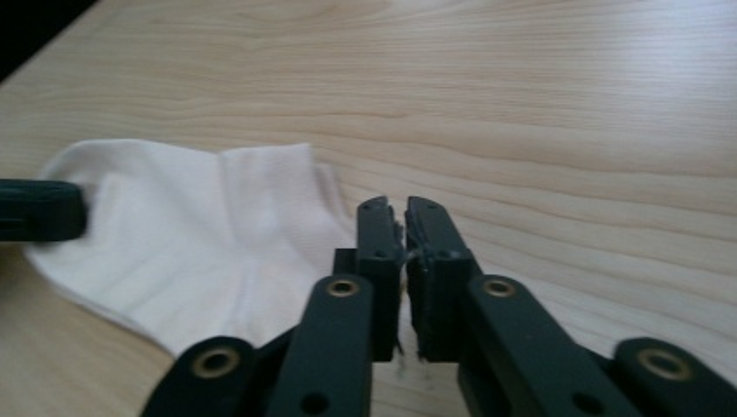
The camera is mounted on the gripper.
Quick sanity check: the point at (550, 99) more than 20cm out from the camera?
Nope
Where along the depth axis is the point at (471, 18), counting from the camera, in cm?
20.3cm or so.
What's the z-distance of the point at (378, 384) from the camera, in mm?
Looks like 115mm.
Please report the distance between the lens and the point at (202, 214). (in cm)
Looks like 16.2cm.
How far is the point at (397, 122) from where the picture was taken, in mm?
I'd say 176mm.
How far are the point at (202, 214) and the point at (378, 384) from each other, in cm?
They're about 10.1cm apart.
